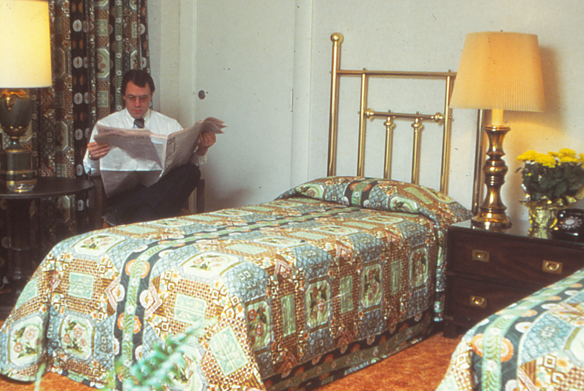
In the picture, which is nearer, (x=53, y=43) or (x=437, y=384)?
(x=437, y=384)

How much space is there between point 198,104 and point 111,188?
3.65ft

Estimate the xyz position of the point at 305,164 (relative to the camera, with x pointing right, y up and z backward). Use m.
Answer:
(0.07, 0.16, -3.88)

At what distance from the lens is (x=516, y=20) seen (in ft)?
10.5

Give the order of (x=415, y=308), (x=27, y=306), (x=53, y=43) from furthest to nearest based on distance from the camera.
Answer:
(x=53, y=43), (x=415, y=308), (x=27, y=306)

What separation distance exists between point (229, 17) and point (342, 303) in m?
2.16

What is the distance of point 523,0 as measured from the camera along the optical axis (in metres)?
3.18

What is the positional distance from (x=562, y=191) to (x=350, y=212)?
848 millimetres

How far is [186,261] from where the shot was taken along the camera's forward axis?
2236 millimetres

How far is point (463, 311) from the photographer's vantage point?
296 centimetres

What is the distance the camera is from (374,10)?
3.59m

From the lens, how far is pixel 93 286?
2.37 m

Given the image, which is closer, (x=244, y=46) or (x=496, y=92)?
(x=496, y=92)

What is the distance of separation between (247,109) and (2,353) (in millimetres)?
2027

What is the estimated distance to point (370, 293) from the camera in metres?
2.63

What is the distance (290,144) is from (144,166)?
0.93 m

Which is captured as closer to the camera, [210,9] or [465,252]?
[465,252]

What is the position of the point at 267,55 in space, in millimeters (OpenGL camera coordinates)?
(-128, 738, -3985)

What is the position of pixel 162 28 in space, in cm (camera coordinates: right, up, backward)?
(-72, 93, -422)

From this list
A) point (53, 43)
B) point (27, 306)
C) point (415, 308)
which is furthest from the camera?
point (53, 43)

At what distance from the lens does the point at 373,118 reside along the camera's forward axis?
364 cm

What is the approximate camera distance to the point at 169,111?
14.2ft

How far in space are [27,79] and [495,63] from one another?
6.03 ft
